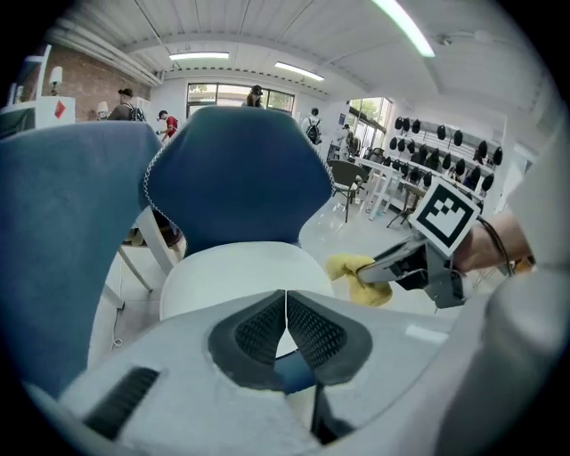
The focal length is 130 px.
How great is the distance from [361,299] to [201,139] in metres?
0.471

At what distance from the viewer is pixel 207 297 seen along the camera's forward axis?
0.258 meters

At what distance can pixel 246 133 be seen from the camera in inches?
11.21

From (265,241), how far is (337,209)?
1.689m

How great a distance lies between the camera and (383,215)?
80.20 inches

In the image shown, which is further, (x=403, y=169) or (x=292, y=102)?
(x=292, y=102)

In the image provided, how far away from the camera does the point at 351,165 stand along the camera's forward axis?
1.289 metres

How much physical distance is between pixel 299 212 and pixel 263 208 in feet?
0.355

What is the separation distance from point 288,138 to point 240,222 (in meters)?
0.262

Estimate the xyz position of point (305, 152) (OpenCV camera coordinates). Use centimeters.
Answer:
(5.2, -19.4, 33.0)

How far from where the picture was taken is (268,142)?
1.003ft

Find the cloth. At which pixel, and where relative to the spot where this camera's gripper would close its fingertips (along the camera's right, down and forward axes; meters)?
(354, 279), offset (0.114, 0.043, 0.105)

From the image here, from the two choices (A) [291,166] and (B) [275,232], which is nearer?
(A) [291,166]

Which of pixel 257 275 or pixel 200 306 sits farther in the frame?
pixel 257 275

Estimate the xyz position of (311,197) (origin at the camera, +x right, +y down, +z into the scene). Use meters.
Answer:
(0.073, -0.079, 0.368)

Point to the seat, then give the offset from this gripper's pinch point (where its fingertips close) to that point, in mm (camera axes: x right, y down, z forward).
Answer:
(234, 276), offset (-137, 77, 206)

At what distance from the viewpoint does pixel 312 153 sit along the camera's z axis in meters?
0.332

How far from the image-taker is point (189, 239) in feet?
1.155

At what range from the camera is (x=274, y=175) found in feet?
1.084
